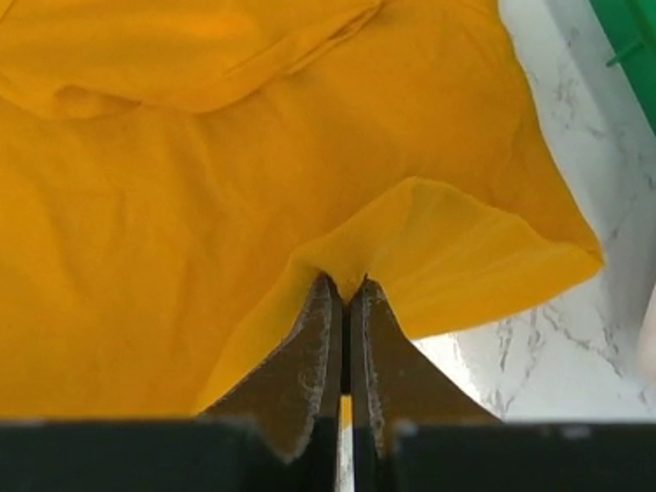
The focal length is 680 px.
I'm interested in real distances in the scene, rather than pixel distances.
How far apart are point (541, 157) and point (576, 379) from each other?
99 millimetres

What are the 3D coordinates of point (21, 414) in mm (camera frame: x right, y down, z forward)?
(-129, 71, 298)

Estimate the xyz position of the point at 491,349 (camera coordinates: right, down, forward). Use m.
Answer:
(0.072, 0.045, 0.300)

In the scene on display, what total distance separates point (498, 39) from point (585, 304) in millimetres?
126

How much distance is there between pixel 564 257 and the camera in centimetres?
25.8

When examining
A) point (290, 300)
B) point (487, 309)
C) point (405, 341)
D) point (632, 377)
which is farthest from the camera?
point (632, 377)

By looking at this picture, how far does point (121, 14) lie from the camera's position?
0.30 metres

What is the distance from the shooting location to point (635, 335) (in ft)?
0.98

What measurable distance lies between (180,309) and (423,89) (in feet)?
0.47

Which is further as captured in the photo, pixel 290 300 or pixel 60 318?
pixel 60 318

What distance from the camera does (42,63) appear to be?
0.29m

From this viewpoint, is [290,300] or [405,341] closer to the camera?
[405,341]

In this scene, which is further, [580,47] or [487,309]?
[580,47]

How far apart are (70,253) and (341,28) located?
0.15 metres

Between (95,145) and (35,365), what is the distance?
0.321ft

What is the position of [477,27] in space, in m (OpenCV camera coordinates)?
(0.068, -0.100, 0.302)

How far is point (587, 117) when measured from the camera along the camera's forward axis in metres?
0.31

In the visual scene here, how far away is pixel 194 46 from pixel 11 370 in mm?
159

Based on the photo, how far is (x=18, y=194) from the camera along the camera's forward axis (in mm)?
303

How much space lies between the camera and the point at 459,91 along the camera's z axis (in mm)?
302

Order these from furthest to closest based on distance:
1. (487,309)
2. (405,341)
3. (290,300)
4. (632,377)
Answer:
(632,377) → (487,309) → (290,300) → (405,341)

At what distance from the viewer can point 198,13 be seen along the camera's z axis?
0.973ft

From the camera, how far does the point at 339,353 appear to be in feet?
0.34
